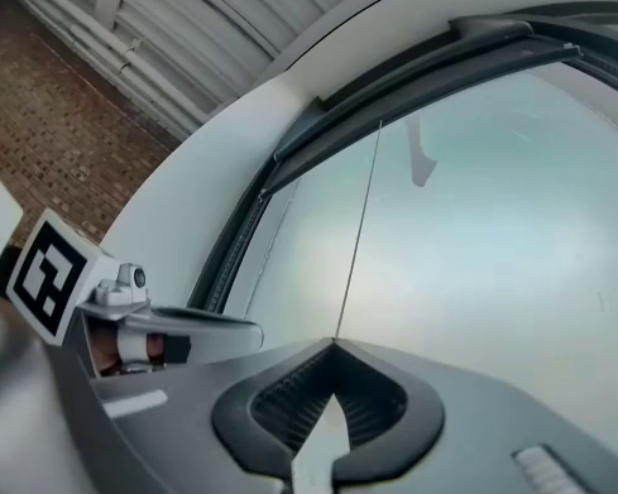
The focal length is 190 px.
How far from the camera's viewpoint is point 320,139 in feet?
1.703

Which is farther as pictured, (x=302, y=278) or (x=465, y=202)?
(x=302, y=278)

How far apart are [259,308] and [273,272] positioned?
0.276 feet

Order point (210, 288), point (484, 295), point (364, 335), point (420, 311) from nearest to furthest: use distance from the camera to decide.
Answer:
point (484, 295)
point (420, 311)
point (364, 335)
point (210, 288)

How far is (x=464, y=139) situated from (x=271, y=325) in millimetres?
459

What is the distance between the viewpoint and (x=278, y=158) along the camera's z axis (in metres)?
0.625

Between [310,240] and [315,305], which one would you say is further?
[310,240]

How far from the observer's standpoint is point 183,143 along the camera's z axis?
0.466 meters

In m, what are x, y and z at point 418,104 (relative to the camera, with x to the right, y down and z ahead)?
(0.261, -0.358, 0.356)

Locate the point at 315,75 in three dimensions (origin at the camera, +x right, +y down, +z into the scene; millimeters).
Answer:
(5, -992, 881)

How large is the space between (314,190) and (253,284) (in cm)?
28.6

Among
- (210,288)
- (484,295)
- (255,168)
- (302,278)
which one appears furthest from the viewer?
(255,168)

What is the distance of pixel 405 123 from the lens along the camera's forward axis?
0.357 meters

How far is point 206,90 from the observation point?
1321 mm

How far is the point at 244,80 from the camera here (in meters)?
1.215

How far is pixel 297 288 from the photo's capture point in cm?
33.0

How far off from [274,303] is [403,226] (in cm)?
26.5

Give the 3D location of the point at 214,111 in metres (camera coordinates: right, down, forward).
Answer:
(-0.763, -1.033, 1.245)

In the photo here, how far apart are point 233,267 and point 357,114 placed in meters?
0.494

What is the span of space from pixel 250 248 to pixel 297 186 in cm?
26.1

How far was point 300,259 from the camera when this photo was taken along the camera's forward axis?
373 mm

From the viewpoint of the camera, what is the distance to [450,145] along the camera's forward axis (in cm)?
23.4

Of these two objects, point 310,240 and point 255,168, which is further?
point 255,168
